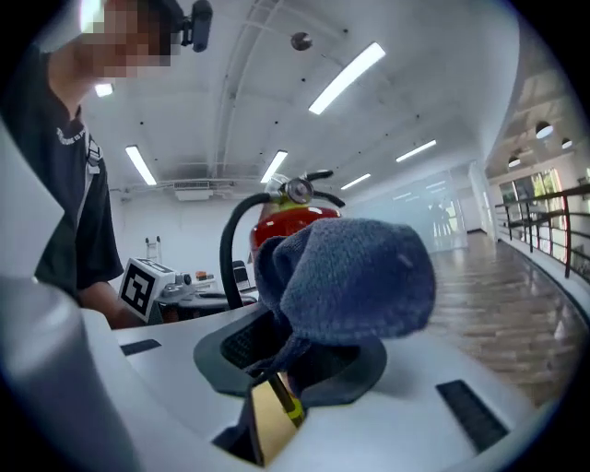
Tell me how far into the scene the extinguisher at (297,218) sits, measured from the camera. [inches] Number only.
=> 5.6
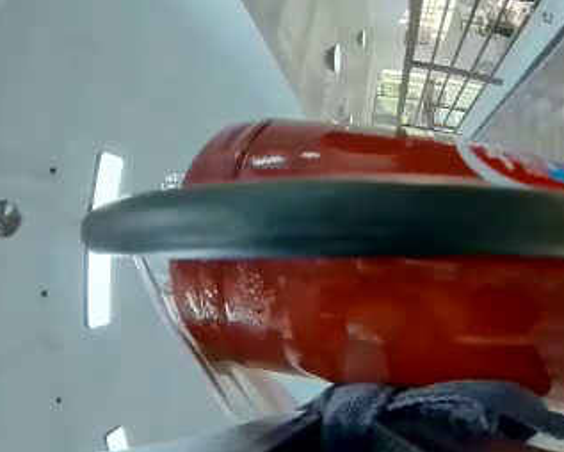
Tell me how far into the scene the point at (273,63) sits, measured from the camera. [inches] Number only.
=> 101.7
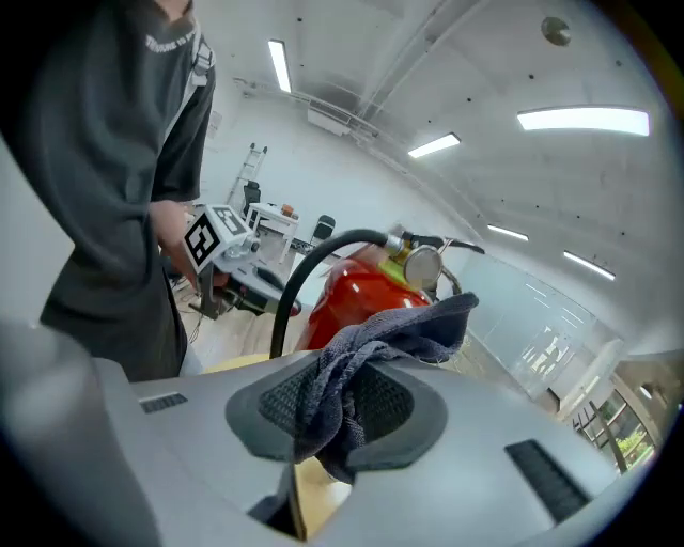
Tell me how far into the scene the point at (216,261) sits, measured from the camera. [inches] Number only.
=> 7.1
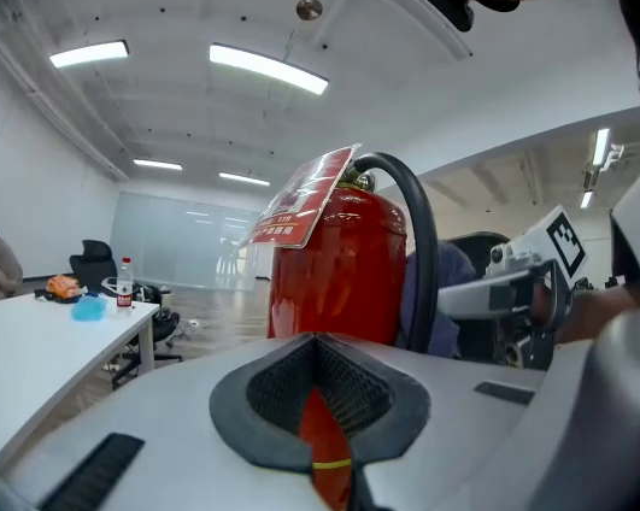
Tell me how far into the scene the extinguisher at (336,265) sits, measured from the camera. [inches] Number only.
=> 5.2
